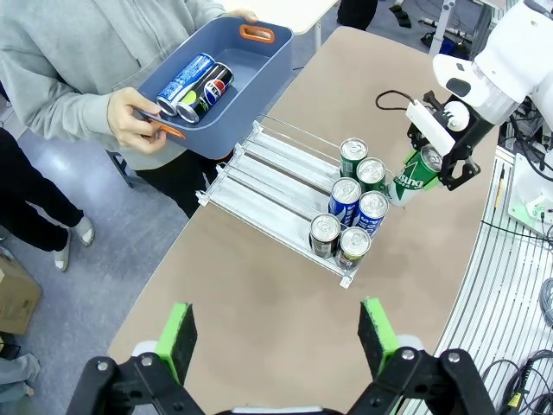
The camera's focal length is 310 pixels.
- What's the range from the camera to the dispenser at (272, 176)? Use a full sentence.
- From where the picture was taken, the dispenser at (272, 176) is about 703 mm away.
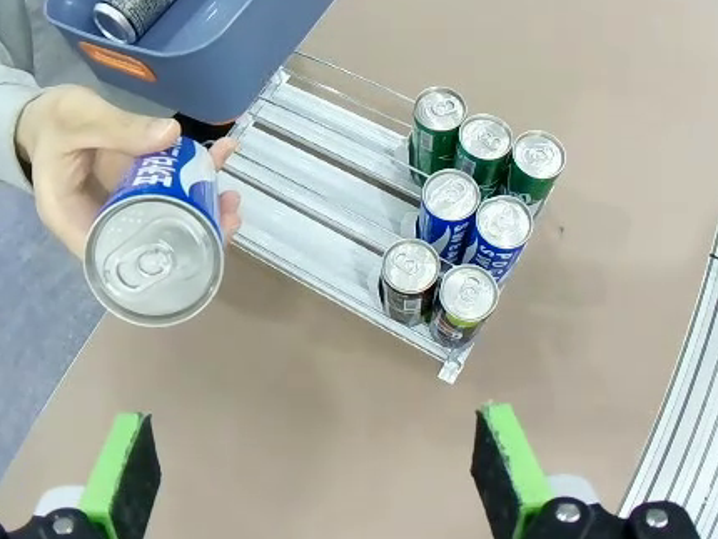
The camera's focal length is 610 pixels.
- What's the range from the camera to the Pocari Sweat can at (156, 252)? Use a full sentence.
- From where the picture was taken, the Pocari Sweat can at (156, 252) is about 275 mm away.
